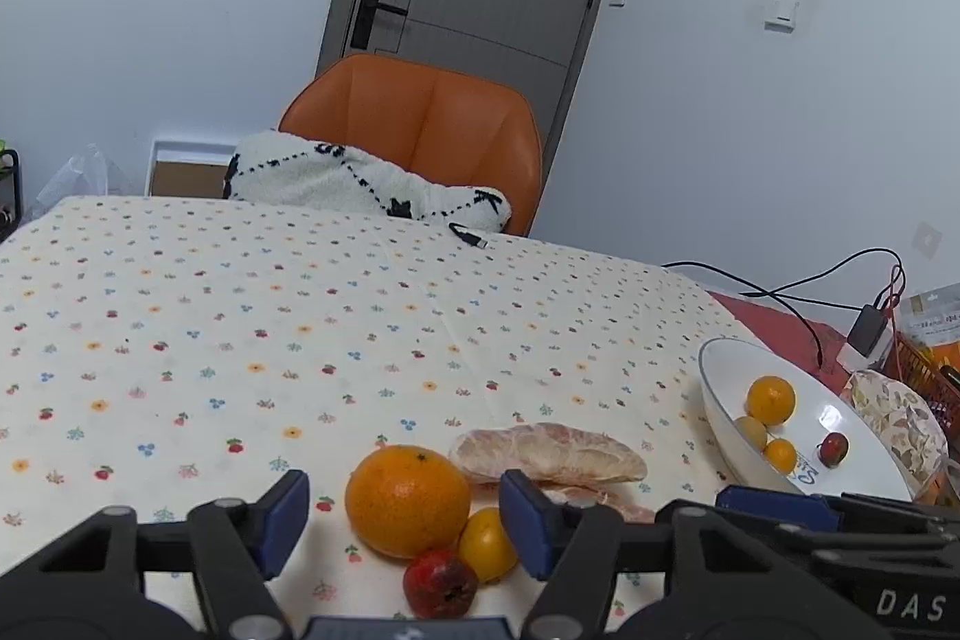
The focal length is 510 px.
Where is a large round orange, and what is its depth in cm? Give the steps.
Pixel: (405, 500)
Edges: (345, 487), (467, 519)
Apparent size = √((467 - 345)² + (519 - 487)²) = 126 px
True size ≈ 4.4 cm
Distance = focal length × true size / apparent size = 510 × 4.4 / 126 = 17.8 cm
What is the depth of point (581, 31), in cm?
148.9
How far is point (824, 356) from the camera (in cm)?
54.2
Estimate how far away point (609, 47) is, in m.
1.407
